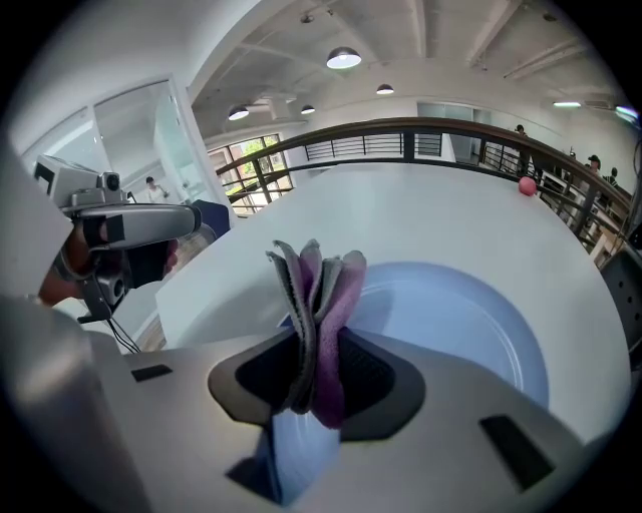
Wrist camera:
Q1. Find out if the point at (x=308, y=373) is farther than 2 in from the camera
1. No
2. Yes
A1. 2

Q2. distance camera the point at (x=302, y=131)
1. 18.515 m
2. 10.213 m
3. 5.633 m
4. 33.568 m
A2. 3

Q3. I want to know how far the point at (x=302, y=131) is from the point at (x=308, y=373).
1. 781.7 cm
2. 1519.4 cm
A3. 1

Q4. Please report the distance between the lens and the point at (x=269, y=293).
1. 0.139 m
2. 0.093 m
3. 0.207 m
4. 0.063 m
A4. 3

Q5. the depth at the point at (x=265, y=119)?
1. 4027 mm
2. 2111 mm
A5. 1

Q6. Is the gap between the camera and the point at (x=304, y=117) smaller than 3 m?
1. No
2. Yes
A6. 1

